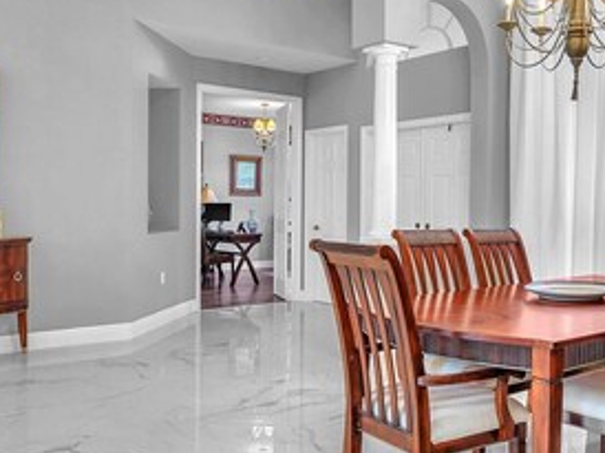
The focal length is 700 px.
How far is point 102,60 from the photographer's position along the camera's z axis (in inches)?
215

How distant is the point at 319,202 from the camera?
7737 mm

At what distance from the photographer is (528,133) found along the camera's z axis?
5124 millimetres

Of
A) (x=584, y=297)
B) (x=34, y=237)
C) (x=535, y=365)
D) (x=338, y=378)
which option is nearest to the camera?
(x=535, y=365)

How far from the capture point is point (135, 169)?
228 inches

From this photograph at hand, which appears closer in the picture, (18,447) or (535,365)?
(535,365)

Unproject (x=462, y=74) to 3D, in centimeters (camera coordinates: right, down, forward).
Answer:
(144, -136, 611)

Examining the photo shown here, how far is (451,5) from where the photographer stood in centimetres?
518

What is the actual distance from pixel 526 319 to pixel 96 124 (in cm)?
410

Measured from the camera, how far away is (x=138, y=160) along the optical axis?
5.82 meters

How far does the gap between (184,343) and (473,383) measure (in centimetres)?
347

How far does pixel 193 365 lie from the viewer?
4780 millimetres

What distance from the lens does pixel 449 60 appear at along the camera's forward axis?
6.24 meters

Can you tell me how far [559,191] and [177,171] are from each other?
3.57 m

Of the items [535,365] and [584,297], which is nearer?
[535,365]

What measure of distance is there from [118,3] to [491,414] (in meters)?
4.49

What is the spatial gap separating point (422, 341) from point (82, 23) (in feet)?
13.7

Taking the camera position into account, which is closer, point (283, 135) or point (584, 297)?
point (584, 297)

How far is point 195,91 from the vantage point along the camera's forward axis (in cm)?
693

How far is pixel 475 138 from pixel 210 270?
6628 mm

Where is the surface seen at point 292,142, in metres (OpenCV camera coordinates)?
(-0.08, -0.96, 7.99)

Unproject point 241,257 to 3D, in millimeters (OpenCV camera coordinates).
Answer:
(-811, 429, 10025)

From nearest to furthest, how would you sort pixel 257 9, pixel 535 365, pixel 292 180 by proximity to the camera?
pixel 535 365, pixel 257 9, pixel 292 180
